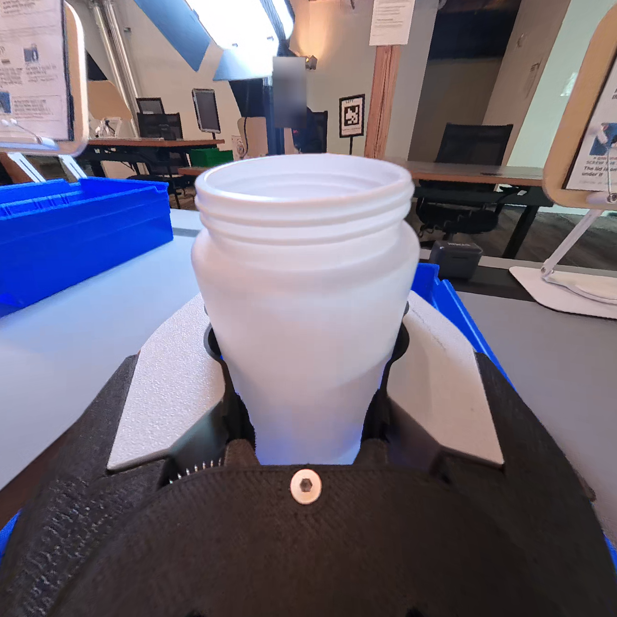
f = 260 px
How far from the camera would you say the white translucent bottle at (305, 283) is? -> That's 0.061 m.
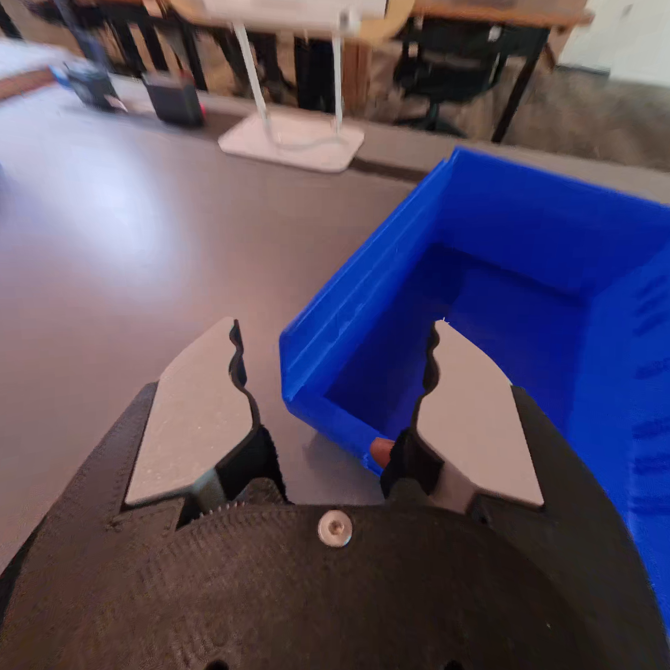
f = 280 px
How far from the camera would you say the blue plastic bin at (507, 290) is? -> That's 0.312 m.
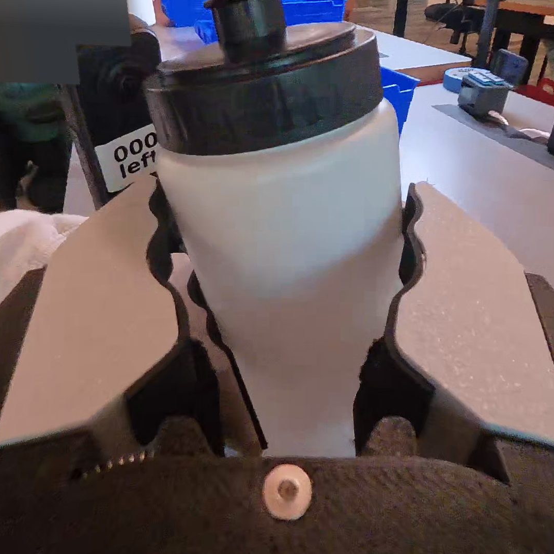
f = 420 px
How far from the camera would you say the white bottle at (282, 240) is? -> That's 0.105 m.
